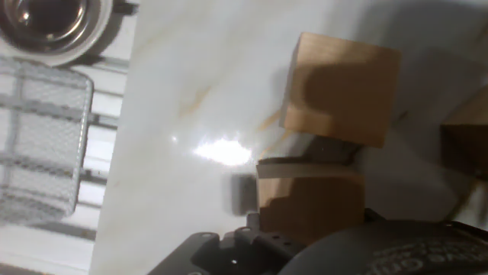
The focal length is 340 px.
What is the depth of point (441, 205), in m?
0.26
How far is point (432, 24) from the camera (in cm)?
25.9
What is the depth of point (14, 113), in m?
0.27
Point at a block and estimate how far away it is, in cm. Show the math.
Position in the image: (345, 75)
Endpoints: (291, 79), (392, 99)
Apparent size = sqrt((392 - 291)**2 + (99 - 79)**2) = 103 px
Physical size ~ 6.1 cm
Depth = focal length * physical size / apparent size = 340 * 6.1 / 103 = 20.1 cm
